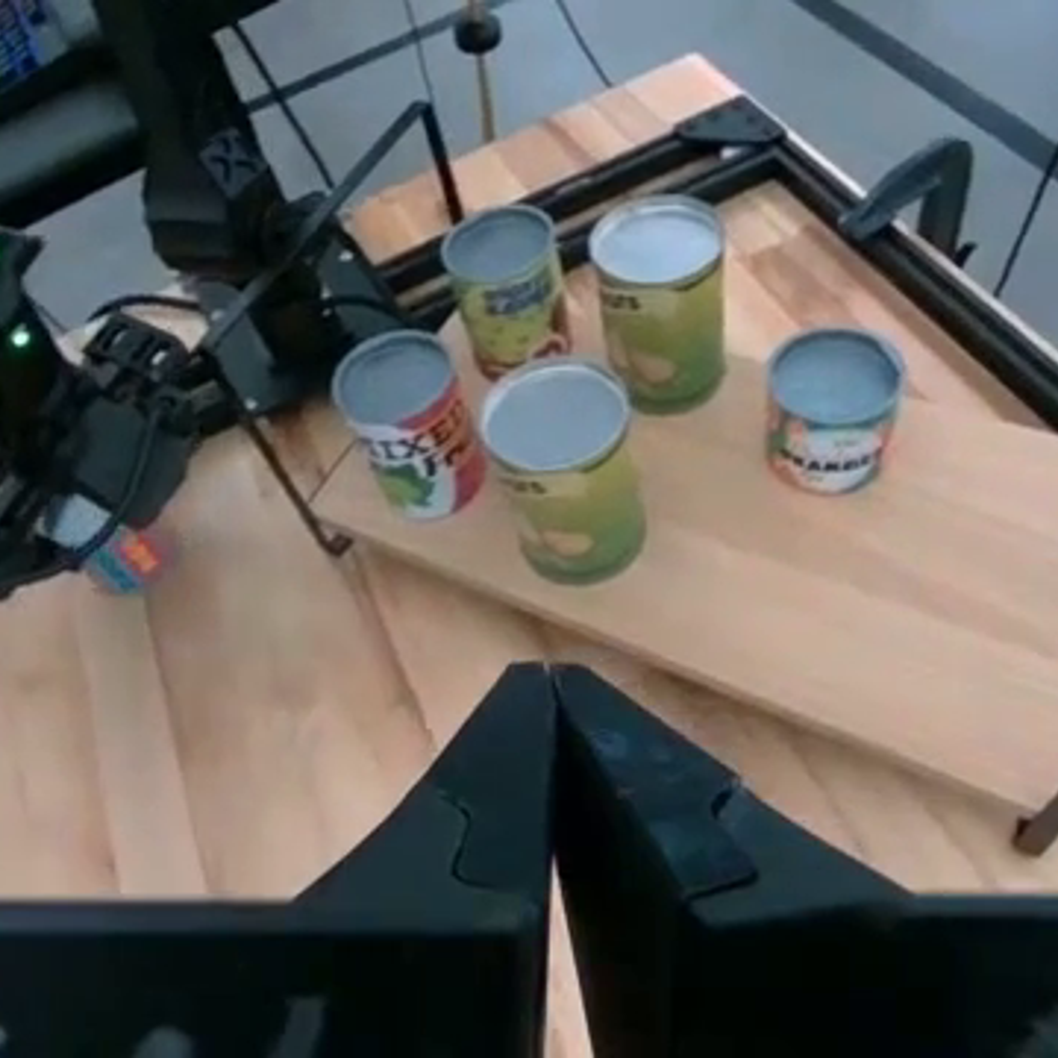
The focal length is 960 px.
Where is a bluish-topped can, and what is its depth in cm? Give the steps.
Pixel: (836, 368)
Edges: (836, 330), (836, 492)
Span in pixels = 492 - 330 = 162 px
True span ≈ 8.1 cm
Depth = focal length * true span / span in pixels = 960 * 8.1 / 162 = 48.0 cm
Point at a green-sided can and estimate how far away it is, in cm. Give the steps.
Pixel: (504, 265)
Edges: (459, 304), (560, 272)
Span in pixels = sqrt((560 - 459)^2 + (304 - 272)^2) = 106 px
True span ≈ 5.9 cm
Depth = focal length * true span / span in pixels = 960 * 5.9 / 106 = 53.4 cm
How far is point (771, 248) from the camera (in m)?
0.665
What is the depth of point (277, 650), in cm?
56.9
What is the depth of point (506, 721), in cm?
8.8
